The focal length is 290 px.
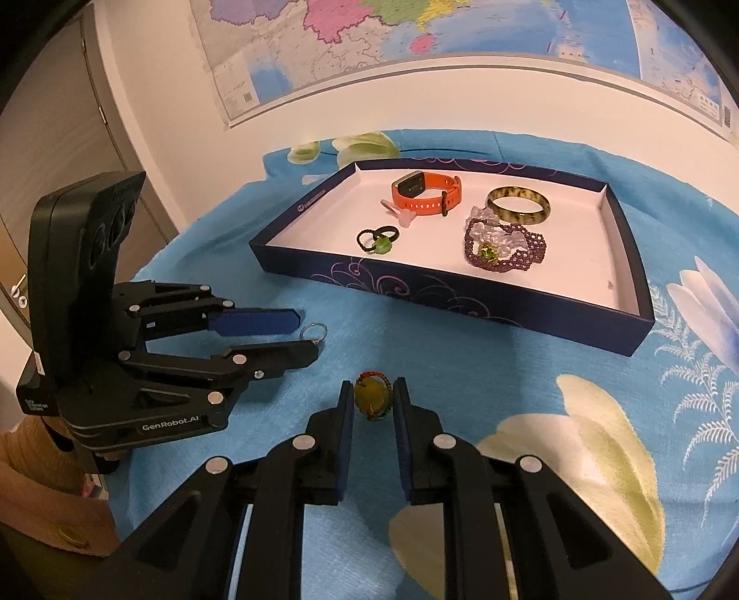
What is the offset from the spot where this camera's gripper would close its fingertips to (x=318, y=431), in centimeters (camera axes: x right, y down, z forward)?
(-1.8, 0.1, -4.2)

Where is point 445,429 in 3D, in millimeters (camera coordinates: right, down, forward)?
(35, 51, 121)

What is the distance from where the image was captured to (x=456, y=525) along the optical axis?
4.9 cm

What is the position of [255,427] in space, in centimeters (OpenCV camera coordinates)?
(-6.6, 6.2, 14.4)

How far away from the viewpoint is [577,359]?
4.84 inches

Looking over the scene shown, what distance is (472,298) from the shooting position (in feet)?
0.489

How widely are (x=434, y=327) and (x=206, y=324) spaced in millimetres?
139

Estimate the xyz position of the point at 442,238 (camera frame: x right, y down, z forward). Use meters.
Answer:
(0.057, -0.065, 0.215)

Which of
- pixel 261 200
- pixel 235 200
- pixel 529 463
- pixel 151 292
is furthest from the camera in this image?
pixel 235 200

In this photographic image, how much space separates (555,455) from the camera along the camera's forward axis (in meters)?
0.097

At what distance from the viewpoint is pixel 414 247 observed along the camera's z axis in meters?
0.216

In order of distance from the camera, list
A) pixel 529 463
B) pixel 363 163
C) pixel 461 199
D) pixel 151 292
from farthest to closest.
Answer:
1. pixel 363 163
2. pixel 461 199
3. pixel 151 292
4. pixel 529 463

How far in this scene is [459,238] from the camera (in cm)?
21.1

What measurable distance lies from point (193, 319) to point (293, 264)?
0.091 metres

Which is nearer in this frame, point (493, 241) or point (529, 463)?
point (529, 463)

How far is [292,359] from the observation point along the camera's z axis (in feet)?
0.505

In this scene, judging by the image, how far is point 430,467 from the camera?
72 millimetres

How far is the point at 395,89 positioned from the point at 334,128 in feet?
0.458

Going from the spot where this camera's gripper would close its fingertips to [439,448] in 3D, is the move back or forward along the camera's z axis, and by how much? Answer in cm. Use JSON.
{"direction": "back", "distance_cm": 5.5}

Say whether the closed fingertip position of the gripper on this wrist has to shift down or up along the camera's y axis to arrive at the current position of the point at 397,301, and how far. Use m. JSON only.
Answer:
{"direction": "up", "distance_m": 0.048}

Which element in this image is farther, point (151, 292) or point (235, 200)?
point (235, 200)

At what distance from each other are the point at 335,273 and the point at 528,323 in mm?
130

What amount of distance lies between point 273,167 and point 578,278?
1.883 ft

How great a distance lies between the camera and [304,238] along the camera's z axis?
10.36 inches

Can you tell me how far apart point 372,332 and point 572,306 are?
11.5cm

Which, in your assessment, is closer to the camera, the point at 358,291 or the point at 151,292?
the point at 151,292

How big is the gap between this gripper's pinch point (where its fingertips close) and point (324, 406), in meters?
0.032
